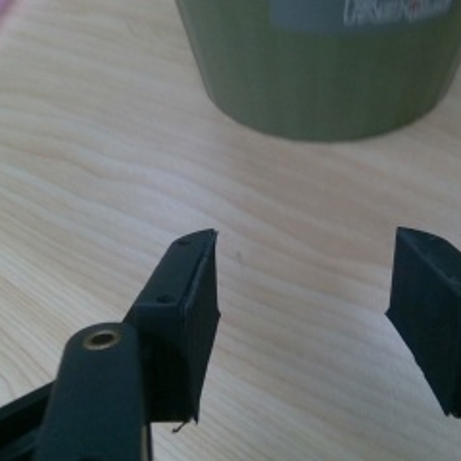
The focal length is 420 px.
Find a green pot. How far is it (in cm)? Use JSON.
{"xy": [325, 70], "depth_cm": 19.0}
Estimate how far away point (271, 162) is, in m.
0.226
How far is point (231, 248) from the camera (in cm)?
19.7
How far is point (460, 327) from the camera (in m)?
0.072
